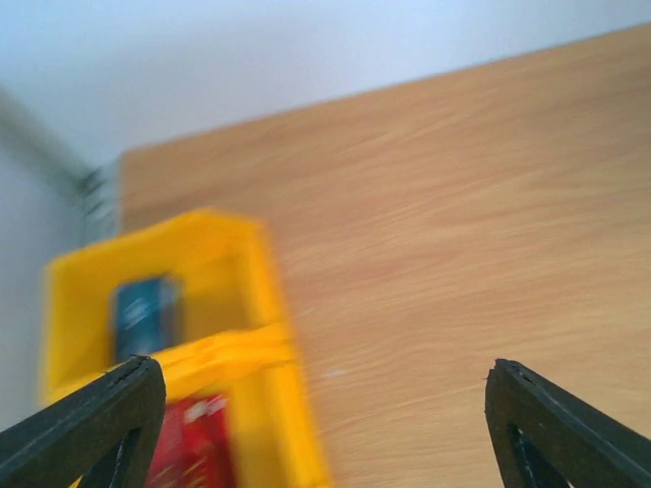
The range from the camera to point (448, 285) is 14.5 in.
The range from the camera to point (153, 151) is 18.8 in.
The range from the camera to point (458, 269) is 14.7 in.
